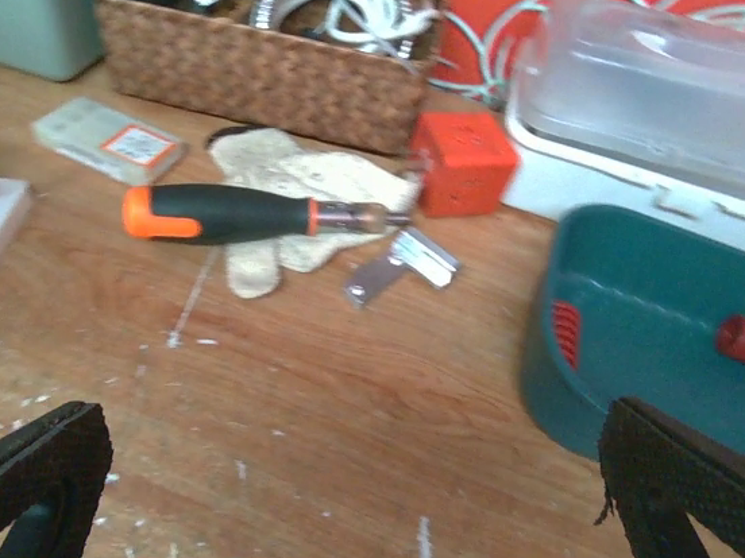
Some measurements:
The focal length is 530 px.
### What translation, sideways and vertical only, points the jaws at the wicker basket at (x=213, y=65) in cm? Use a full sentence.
Before approaching the wicker basket, the arm must first move 11.1 cm left and 1.5 cm up.

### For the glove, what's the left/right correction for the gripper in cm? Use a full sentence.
Lining my fingers up with the glove takes a sideways move of 7.4 cm left.

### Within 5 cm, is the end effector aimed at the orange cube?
no

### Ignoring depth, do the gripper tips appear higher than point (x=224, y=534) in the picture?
Yes.

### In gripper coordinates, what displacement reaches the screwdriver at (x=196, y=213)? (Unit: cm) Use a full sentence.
The hand-frame displacement from the fingertips to the screwdriver at (x=196, y=213) is 9.8 cm left, 5.4 cm down and 22.0 cm forward.

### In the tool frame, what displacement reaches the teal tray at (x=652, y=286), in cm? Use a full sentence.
Measured from the fingertips in the end effector's frame, the teal tray at (x=652, y=286) lies 21.0 cm right, 12.1 cm down and 25.0 cm forward.

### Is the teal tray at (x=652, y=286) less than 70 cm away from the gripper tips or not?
yes

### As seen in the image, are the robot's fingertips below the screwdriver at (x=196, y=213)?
Yes.

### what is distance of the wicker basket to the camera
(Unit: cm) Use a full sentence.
The camera is separated from the wicker basket by 39.9 cm.

